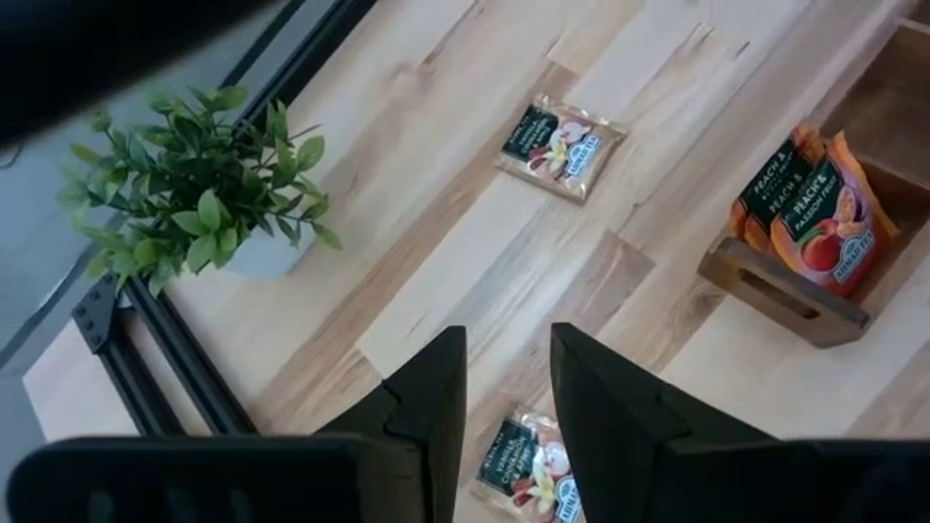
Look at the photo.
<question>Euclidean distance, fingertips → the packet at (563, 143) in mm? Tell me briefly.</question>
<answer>260 mm, roughly.</answer>
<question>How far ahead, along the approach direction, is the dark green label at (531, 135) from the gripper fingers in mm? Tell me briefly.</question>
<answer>Looks like 266 mm.</answer>
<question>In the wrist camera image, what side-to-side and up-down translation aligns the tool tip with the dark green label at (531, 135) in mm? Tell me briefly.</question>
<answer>36 mm right and 27 mm up.</answer>
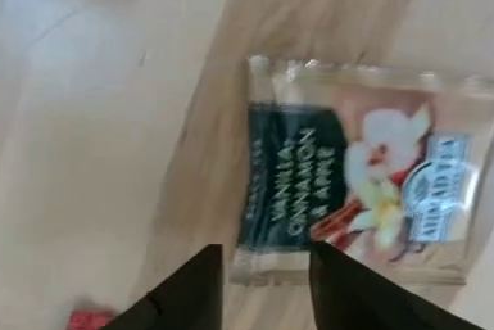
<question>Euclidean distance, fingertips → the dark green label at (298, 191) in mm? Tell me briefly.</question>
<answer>24 mm, roughly.</answer>
